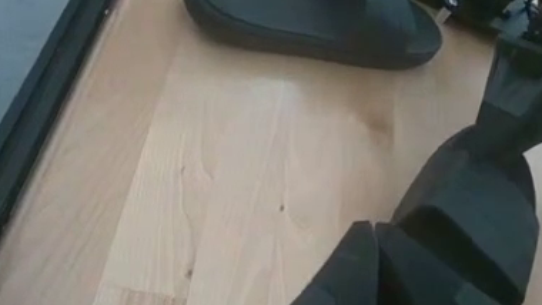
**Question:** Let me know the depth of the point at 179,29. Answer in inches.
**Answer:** The camera is 14.6 in from the point at 179,29.

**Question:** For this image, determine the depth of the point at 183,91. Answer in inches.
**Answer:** 13.5 in.

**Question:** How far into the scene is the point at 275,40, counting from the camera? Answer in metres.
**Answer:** Looks like 0.370 m.

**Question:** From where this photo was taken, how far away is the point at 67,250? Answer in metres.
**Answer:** The camera is 0.265 m from the point at 67,250.

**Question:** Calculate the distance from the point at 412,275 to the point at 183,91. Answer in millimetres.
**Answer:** I get 288 mm.

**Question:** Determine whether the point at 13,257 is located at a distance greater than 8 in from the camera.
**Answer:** yes

